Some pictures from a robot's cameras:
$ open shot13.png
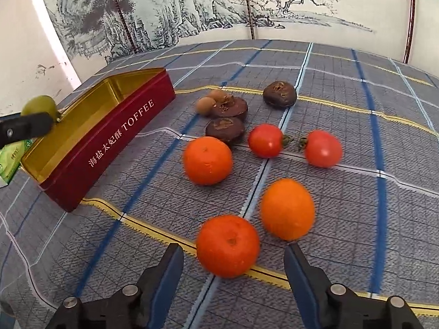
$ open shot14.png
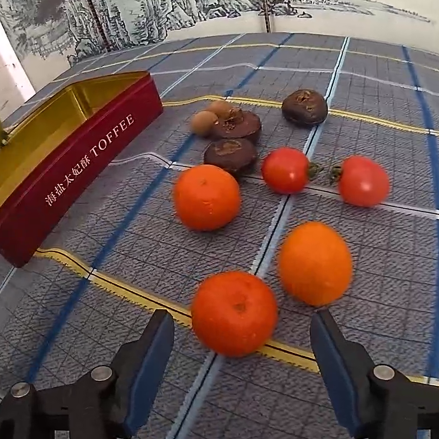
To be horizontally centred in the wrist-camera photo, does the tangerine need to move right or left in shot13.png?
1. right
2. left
2

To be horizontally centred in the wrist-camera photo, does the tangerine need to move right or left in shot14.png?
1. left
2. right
1

